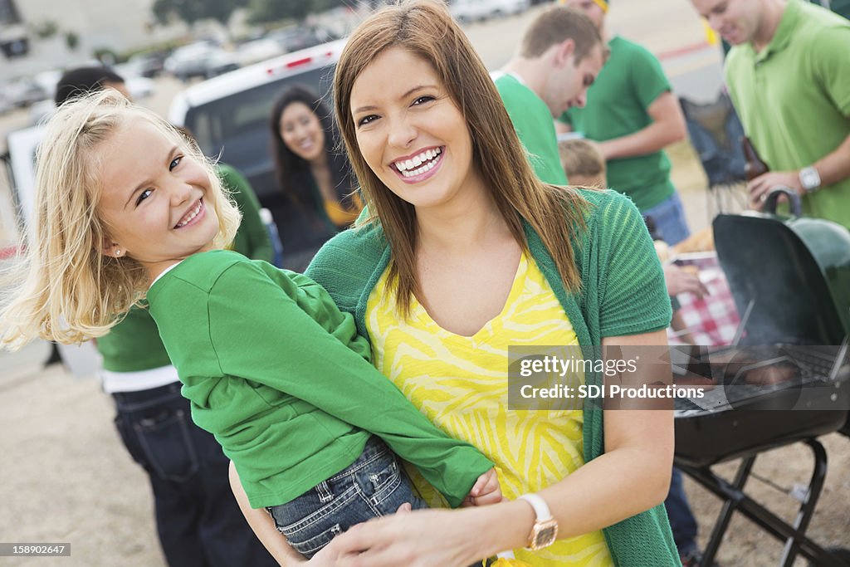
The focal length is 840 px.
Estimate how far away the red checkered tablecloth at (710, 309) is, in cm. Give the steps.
Opposite edges: (690, 253), (722, 346)
Physical size ≈ 33.8 cm
Size in pixels = √((722 − 690)² + (346 − 253)²) = 98 px
Depth = focal length × physical size / size in pixels = 840 × 33.8 / 98 = 289.7 cm
